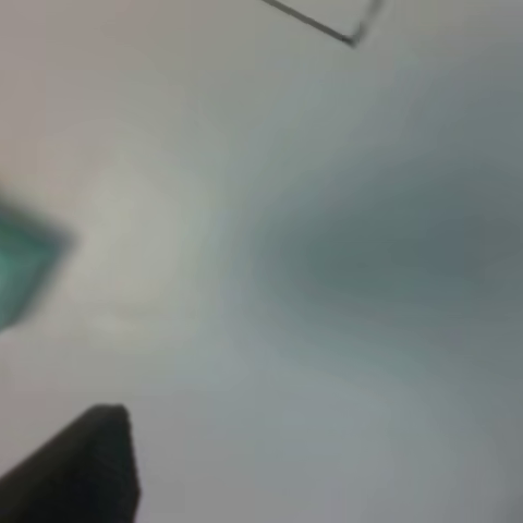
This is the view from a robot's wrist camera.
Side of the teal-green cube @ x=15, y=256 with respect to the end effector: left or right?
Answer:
Left
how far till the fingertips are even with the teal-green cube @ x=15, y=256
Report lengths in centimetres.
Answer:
13.3 centimetres
